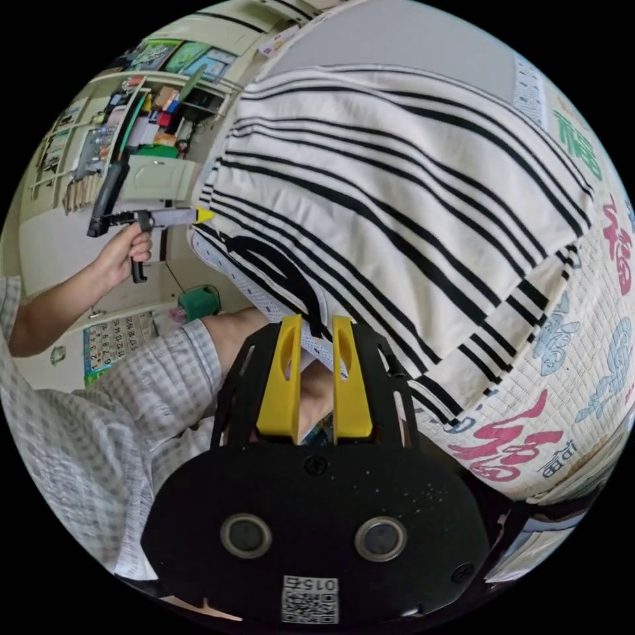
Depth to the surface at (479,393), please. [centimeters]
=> Its depth is about 17.0 cm.
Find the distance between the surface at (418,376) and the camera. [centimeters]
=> Somewhere near 20.6 cm.
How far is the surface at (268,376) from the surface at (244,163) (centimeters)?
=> ~37.0 cm
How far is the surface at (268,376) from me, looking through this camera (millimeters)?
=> Close to 78 mm.
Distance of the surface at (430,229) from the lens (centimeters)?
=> Maybe 16.2 cm.
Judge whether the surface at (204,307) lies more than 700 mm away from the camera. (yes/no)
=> yes
